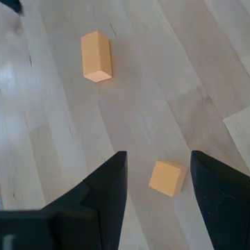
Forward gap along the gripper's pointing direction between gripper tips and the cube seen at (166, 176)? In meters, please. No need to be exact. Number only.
0.11

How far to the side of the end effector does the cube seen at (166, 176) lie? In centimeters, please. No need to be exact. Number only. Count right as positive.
2

